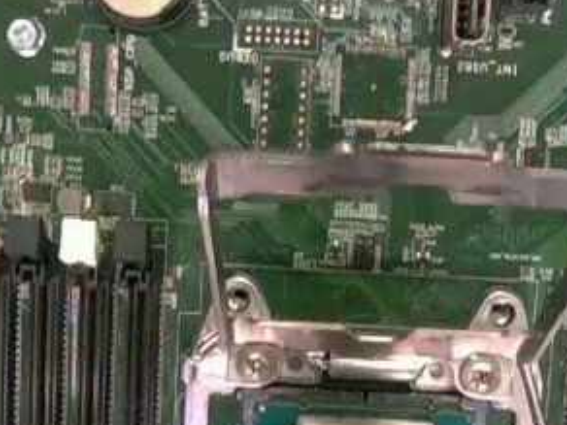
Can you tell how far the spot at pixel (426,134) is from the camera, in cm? 16
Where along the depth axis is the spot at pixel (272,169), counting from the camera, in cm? 11
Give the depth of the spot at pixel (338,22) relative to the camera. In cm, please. 16
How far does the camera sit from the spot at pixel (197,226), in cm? 16
